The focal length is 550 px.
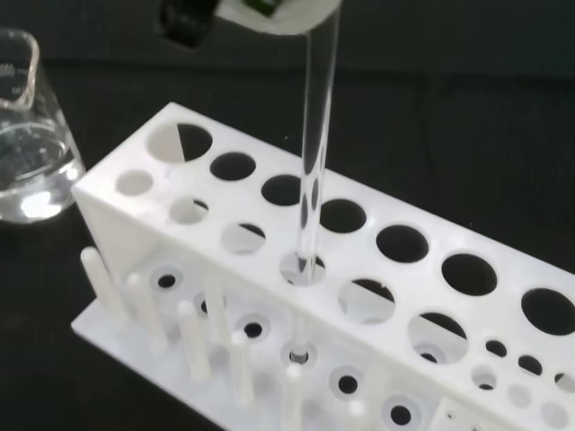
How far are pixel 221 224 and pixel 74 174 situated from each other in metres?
0.157

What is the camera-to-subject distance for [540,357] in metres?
0.195

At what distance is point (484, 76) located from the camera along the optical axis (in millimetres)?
442

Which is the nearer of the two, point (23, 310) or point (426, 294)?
point (426, 294)

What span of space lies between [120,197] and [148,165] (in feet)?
0.069

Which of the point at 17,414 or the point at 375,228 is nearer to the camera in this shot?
the point at 375,228

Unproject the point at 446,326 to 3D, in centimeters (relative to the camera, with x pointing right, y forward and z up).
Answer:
(8.5, 29.9, -6.0)

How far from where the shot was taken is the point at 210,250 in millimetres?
222

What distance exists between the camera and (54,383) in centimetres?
27.8

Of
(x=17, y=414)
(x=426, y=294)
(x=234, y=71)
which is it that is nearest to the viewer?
(x=426, y=294)

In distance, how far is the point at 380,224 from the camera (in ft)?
0.759

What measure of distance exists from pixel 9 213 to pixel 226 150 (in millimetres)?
160

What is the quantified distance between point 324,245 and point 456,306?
56 mm

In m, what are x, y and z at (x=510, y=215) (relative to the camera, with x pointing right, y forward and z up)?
(0.141, 0.352, 0.001)

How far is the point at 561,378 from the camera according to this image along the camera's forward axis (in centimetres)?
19.6

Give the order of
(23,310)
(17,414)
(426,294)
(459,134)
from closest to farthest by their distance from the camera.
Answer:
(426,294) → (17,414) → (23,310) → (459,134)

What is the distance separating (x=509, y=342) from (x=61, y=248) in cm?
25.4

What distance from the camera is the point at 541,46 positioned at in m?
0.471

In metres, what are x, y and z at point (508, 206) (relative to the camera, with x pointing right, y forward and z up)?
(0.141, 0.357, 0.006)

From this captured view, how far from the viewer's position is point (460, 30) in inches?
19.04

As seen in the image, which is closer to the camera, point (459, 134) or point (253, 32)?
point (459, 134)

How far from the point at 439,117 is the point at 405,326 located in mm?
248

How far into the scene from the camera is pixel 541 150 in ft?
1.280
